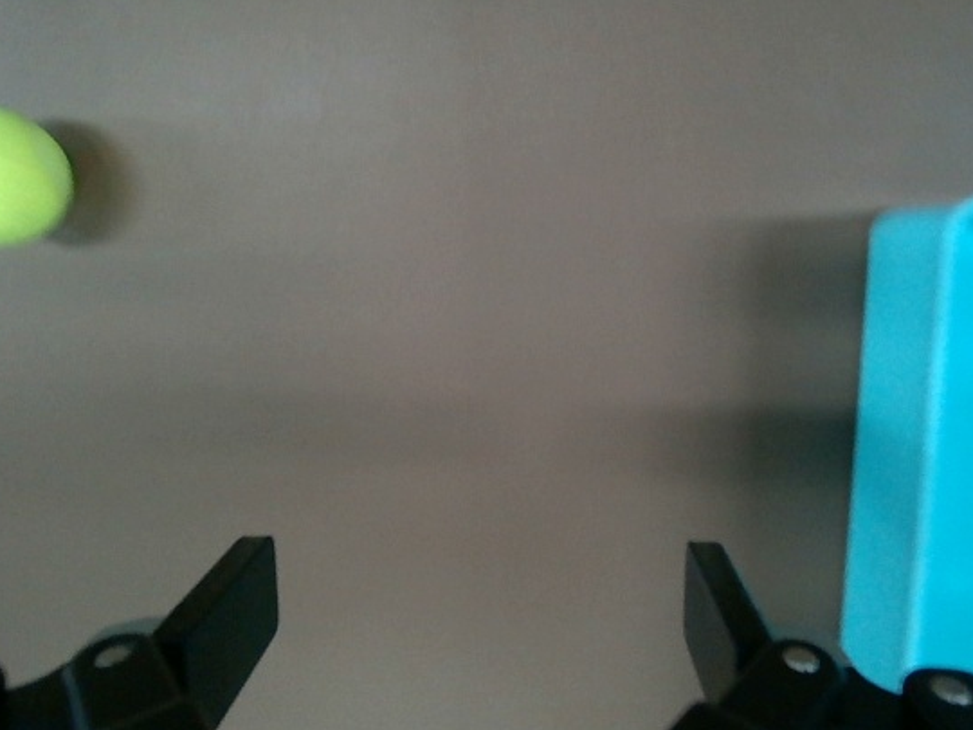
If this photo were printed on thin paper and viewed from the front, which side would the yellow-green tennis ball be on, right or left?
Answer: Left
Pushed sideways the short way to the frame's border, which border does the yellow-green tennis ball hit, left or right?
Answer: Left
